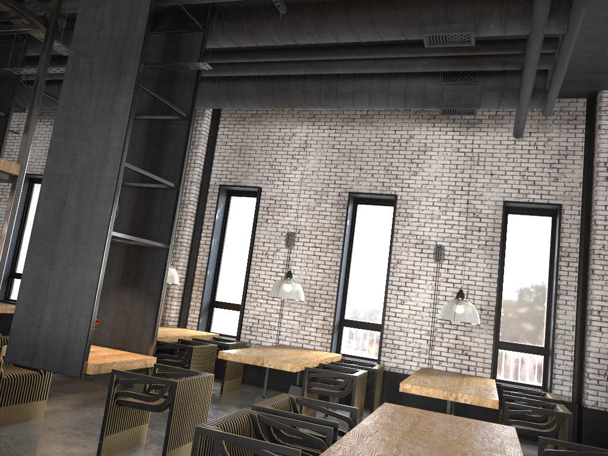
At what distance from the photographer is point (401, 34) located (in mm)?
5386

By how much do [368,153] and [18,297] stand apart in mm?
5771

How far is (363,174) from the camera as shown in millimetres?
8768

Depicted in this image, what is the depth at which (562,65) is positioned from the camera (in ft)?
18.2

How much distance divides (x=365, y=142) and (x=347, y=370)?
12.8 ft

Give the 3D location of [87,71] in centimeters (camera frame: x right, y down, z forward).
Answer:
(-202, -136, 492)

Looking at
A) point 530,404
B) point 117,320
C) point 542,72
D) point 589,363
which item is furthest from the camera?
point 589,363

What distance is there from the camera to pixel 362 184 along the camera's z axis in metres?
8.73

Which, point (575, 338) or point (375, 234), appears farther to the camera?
point (375, 234)

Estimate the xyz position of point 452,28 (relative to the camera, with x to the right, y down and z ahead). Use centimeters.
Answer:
(144, -184, 512)

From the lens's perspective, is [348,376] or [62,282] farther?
[348,376]

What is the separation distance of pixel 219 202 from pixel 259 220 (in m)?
0.87

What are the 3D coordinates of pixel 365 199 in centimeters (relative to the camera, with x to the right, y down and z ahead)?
(104, -30, 890)

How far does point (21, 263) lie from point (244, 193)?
529 cm

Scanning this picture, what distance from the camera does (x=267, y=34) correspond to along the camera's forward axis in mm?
5811

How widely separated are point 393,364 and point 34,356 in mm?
5212

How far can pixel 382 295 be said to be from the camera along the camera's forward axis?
8594mm

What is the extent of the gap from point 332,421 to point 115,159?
285 cm

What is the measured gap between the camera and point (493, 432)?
3714 mm

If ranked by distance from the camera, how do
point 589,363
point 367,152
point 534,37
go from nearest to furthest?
point 534,37 → point 589,363 → point 367,152

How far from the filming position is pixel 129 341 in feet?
17.6

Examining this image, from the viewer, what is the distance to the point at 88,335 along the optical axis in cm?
438

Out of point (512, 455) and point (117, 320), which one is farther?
point (117, 320)
